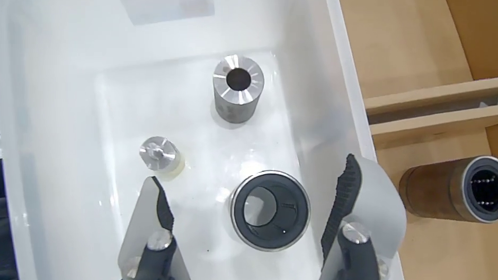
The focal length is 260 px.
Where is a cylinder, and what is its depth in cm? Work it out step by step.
Position in the image: (437, 194)
Opposite edges: (456, 160), (456, 219)
Size in the image = 219 - 160 = 59 px
Real size ≈ 4.7 cm
Depth = focal length · real size / size in the image = 260 · 4.7 / 59 = 20.7 cm
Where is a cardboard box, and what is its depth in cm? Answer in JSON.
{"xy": [449, 23], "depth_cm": 27.4}
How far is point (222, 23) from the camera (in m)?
0.201
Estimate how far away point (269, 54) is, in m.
0.245
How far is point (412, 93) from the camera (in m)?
0.189
